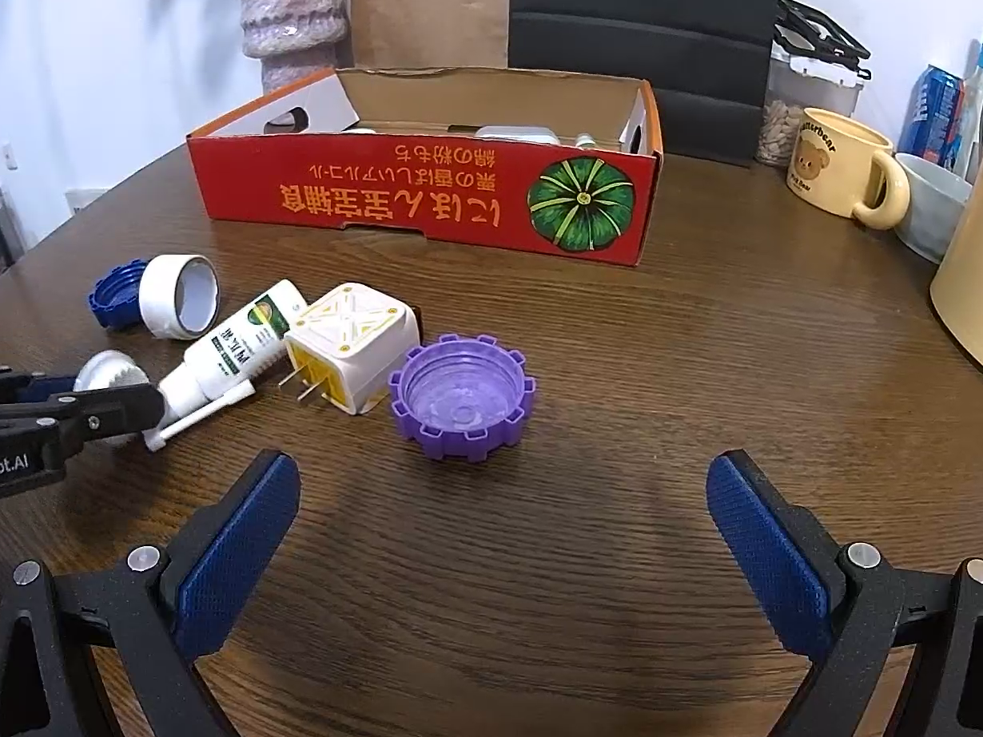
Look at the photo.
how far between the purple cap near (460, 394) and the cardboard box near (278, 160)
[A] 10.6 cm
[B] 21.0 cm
B
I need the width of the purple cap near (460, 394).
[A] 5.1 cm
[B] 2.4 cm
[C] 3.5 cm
A
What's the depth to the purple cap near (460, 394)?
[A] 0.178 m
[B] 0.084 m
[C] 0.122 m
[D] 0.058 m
A
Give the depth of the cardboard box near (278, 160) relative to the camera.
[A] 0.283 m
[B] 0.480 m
A
